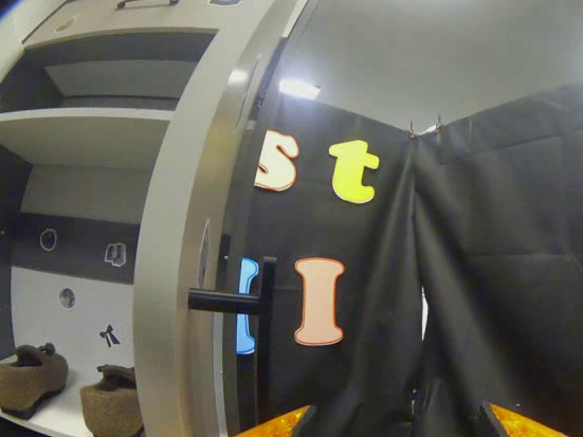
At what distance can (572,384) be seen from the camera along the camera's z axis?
16.95 inches

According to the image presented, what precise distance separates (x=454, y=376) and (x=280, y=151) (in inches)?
36.41

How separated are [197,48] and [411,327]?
1.013 meters

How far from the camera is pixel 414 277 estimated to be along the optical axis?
1019 millimetres

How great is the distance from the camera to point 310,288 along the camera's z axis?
951 millimetres

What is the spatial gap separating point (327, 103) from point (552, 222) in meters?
0.976

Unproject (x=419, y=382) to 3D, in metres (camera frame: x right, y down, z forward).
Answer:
(0.387, 0.599, 0.909)

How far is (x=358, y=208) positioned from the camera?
1.073 m

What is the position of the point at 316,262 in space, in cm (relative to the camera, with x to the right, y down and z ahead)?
(7.3, 14.6, 97.6)

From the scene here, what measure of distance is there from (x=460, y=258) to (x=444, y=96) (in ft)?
2.485

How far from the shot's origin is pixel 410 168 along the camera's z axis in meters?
1.182

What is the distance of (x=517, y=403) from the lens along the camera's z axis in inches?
22.10

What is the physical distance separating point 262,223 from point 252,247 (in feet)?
0.265

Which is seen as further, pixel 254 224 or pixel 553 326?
pixel 254 224

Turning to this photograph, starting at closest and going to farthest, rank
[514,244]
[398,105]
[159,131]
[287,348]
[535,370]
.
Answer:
[159,131] → [535,370] → [514,244] → [287,348] → [398,105]

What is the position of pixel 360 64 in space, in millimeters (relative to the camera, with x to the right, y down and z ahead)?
(215, -696, 1192)

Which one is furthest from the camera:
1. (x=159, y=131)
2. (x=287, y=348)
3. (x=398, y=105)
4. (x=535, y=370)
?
(x=398, y=105)

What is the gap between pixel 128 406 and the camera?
32.1cm

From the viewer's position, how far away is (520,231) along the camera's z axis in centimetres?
68.5

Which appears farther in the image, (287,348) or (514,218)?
(287,348)

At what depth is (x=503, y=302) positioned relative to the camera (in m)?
0.678

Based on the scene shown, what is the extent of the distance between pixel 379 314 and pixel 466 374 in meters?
0.345

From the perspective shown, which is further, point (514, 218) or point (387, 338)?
point (387, 338)
